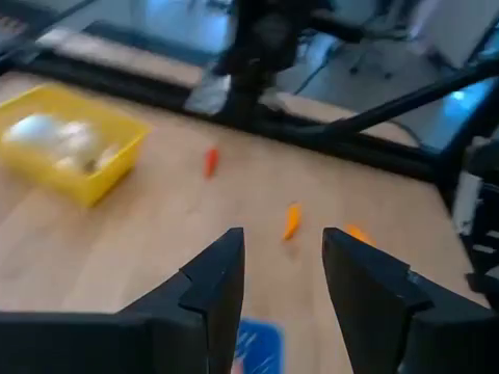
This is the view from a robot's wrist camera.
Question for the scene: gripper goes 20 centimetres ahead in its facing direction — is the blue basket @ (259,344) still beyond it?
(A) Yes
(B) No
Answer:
(B)
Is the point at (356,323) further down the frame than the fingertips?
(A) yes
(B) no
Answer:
(A)
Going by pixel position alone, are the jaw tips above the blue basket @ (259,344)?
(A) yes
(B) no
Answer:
(A)
